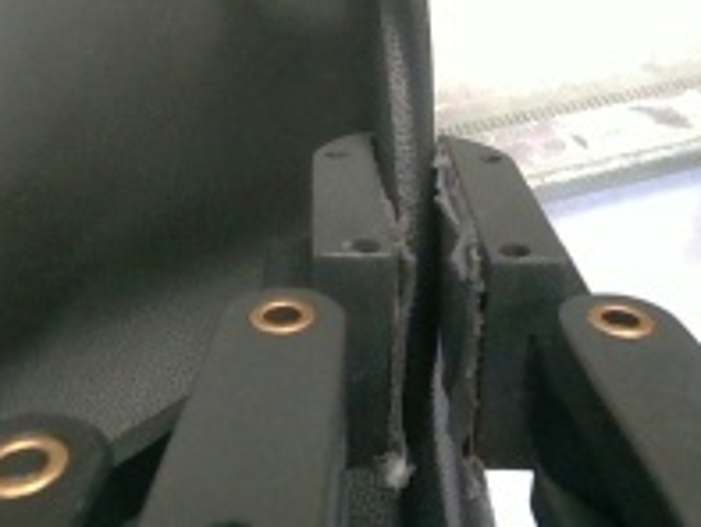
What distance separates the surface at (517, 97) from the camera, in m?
0.198
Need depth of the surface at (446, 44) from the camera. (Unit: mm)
210
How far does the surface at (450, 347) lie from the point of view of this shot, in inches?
3.7
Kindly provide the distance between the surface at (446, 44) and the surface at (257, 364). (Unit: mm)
159
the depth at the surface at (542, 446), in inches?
3.3
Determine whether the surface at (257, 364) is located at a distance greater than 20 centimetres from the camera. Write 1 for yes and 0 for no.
0
